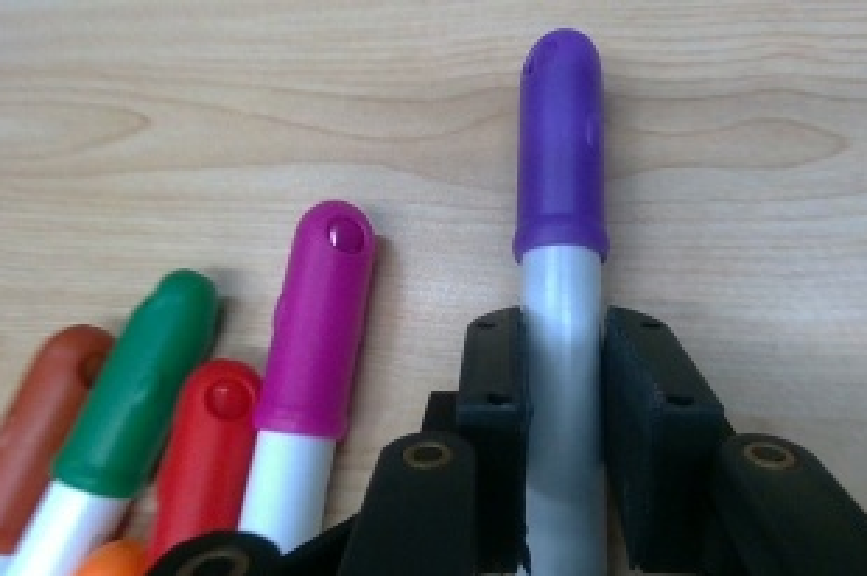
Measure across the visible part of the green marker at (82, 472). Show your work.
Real span ≈ 1.6 cm
Edge pixels: (56, 459), (130, 497)
Apparent span = √((130 − 56)² + (497 − 459)²) = 83 px
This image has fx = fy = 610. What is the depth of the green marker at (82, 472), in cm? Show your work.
Depth = focal length × real span ÷ apparent span = 610 × 1.6 ÷ 83 = 11.8 cm
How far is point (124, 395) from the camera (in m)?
0.120
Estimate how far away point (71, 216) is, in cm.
15.3
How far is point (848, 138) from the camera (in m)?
0.117
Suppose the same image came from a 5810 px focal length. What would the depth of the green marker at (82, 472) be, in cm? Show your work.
Depth = focal length × real span ÷ apparent span = 5810 × 1.6 ÷ 83 = 112.0 cm
